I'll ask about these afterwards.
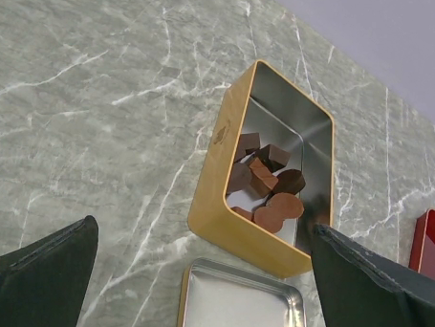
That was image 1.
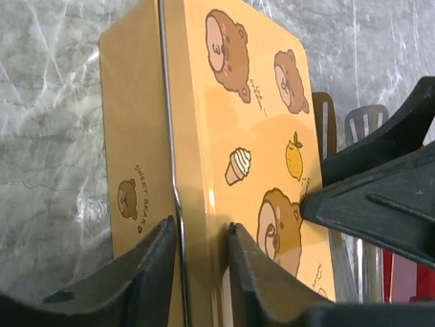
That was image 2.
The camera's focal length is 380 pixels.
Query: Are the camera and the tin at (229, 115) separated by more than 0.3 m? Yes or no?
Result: no
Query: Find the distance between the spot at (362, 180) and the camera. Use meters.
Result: 0.196 m
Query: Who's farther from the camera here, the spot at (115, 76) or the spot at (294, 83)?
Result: the spot at (294, 83)
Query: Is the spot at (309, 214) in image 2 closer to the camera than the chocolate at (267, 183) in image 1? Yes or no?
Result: yes
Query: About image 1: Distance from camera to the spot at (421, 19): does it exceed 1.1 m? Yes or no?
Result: no
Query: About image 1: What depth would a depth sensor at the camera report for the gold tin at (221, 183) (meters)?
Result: 0.285 m
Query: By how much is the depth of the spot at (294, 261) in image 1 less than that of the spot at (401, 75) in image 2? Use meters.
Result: 0.216 m
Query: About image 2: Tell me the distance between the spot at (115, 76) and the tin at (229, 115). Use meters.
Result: 0.063 m
